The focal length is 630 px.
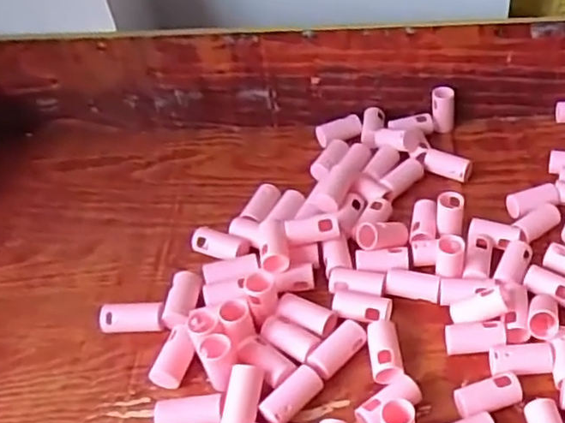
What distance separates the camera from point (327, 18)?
3.390 ft

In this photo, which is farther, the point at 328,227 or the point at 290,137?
the point at 290,137

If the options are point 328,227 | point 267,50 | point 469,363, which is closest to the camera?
point 469,363

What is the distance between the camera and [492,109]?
0.943m

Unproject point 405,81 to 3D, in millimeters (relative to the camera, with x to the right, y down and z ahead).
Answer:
(188, -193, 940)

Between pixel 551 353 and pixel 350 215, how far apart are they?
0.308 m

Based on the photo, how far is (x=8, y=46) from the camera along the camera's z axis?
95.9 cm

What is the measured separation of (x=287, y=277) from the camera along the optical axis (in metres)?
0.735

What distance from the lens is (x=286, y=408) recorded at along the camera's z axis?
2.049 feet

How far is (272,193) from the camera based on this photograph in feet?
2.798

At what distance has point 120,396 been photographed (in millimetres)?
698

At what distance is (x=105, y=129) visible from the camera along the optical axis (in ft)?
3.385

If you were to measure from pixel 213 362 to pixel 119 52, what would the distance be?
19.65 inches

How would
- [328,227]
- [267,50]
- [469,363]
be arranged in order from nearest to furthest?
1. [469,363]
2. [328,227]
3. [267,50]

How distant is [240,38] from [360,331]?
45.8 cm

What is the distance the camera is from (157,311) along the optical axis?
0.756 meters

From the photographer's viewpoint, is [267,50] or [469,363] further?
[267,50]

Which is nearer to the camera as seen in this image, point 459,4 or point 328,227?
point 328,227

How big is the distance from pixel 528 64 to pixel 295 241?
17.56 inches

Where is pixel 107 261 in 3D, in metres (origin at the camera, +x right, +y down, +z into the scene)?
(-0.209, 0.066, 0.846)

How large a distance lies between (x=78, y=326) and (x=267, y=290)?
23.4 cm

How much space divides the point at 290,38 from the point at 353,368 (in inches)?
18.91

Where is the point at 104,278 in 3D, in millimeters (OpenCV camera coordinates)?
(-208, 85, 827)
